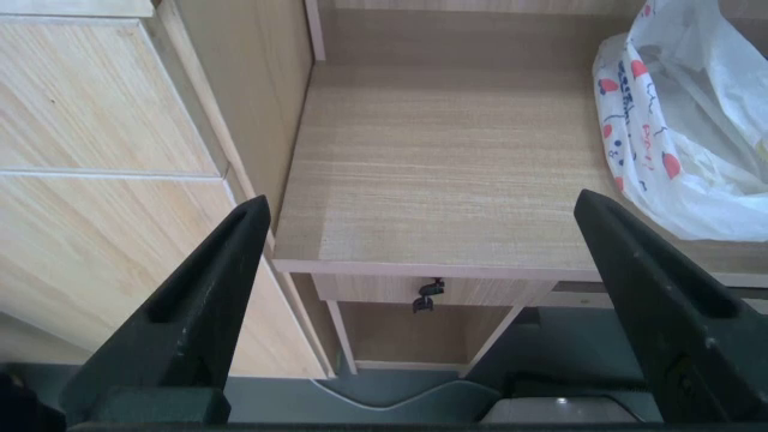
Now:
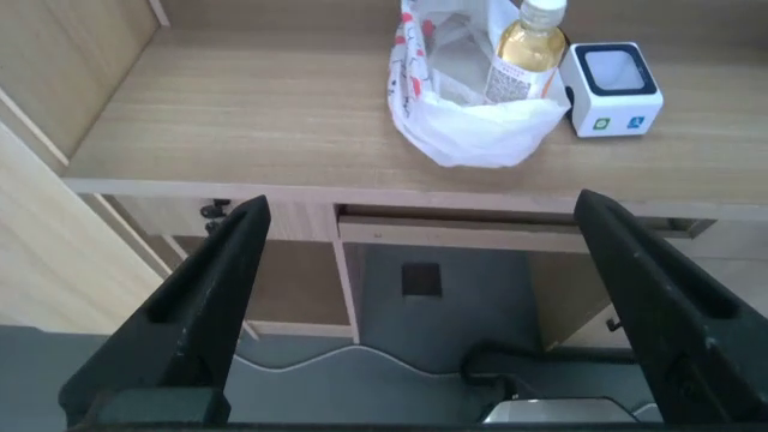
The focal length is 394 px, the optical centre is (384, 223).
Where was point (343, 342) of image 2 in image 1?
[448, 377]
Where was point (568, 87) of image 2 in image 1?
out of view
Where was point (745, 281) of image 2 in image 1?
out of view
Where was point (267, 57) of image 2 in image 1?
[449, 99]
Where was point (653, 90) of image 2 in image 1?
out of view
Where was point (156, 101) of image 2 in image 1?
[346, 157]
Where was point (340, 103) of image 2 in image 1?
[554, 158]
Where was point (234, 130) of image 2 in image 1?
[451, 194]
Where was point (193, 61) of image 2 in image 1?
[369, 105]
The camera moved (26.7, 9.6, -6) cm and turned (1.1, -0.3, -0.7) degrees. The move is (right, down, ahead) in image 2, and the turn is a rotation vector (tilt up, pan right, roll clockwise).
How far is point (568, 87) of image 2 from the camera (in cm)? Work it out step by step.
In image 1: out of view, so can't triangulate
Estimated depth: about 51.4 cm
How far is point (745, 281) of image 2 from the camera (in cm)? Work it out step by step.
In image 1: out of view, so can't triangulate
Estimated depth: about 65.6 cm
